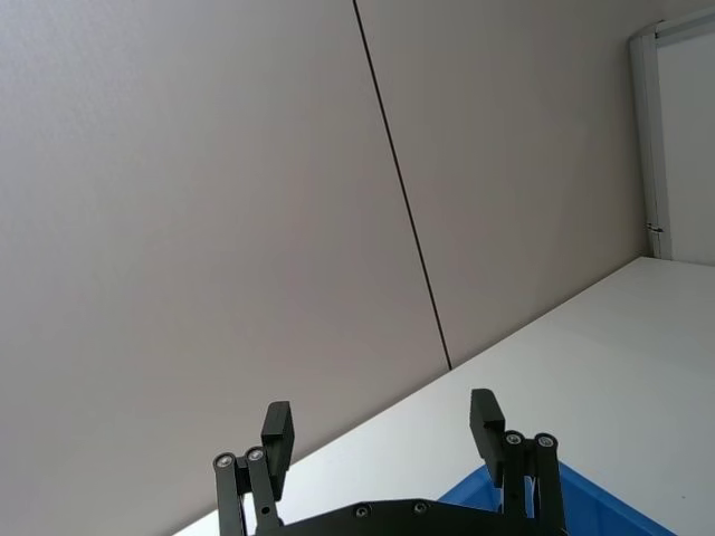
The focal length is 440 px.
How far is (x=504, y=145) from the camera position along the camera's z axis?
59.8 centimetres

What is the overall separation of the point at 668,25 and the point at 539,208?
299 millimetres

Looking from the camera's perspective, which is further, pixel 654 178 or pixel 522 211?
pixel 654 178

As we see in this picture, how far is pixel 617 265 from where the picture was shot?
73.9cm

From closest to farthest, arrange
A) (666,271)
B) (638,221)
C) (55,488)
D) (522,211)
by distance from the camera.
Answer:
(55,488)
(522,211)
(666,271)
(638,221)

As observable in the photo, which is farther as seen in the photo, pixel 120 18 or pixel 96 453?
pixel 96 453

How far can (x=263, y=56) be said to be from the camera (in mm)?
448

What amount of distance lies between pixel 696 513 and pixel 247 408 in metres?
0.418

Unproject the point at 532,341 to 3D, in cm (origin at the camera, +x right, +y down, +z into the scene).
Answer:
(24.3, 11.2, 61.6)

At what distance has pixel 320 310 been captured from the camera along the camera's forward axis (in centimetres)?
51.6

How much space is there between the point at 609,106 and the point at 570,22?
14.4 cm

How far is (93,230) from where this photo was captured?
0.404 metres

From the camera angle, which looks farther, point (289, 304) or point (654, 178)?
point (654, 178)

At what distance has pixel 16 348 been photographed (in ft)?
1.279

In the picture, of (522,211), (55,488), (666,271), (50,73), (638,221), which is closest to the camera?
(50,73)

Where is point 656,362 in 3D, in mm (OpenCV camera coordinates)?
(343, 117, 504)

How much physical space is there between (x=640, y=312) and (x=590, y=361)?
133 mm

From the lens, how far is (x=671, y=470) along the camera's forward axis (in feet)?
1.233

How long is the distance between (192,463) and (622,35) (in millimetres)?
825

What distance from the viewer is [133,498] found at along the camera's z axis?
451 millimetres

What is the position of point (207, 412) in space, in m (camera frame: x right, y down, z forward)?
(-0.164, 0.164, 0.473)

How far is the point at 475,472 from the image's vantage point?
0.342 meters

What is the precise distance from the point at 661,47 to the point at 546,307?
0.404 m
